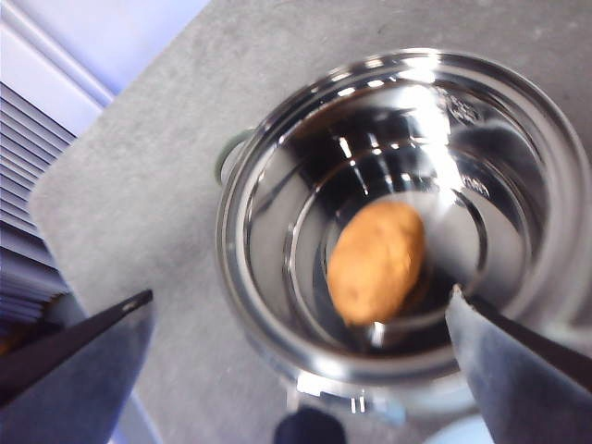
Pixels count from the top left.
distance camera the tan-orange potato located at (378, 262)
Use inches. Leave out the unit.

11.0

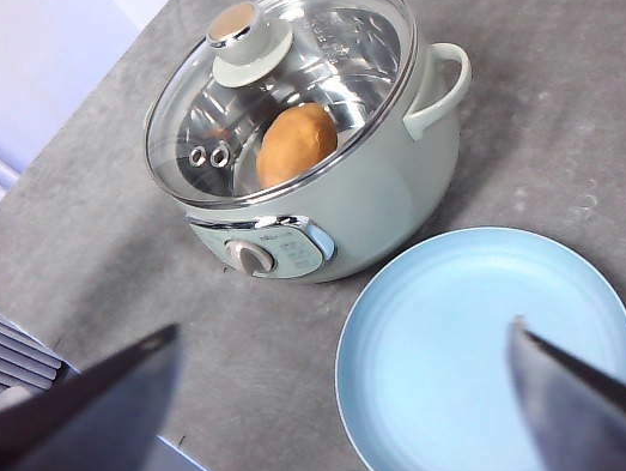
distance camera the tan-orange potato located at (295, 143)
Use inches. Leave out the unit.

17.0

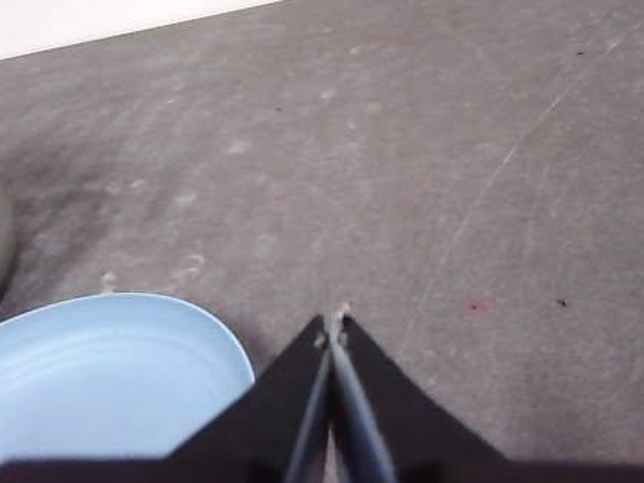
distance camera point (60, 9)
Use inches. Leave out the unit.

30.3

